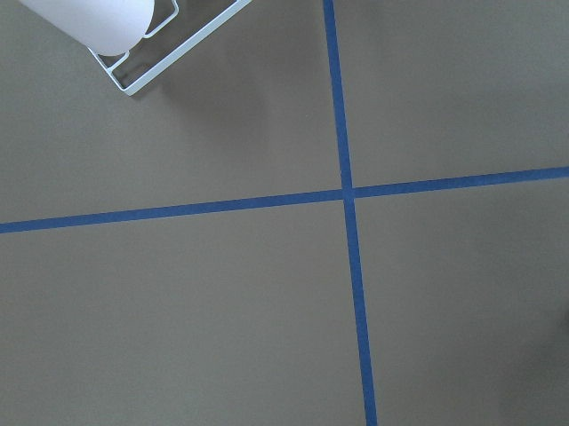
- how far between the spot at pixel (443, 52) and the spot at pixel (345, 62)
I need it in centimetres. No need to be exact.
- 9cm
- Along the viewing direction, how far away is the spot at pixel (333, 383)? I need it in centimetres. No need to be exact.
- 38cm
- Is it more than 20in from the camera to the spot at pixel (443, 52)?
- no
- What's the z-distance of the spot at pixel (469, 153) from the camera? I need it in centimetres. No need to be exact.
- 38cm
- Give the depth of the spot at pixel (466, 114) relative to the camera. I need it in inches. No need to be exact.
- 15in
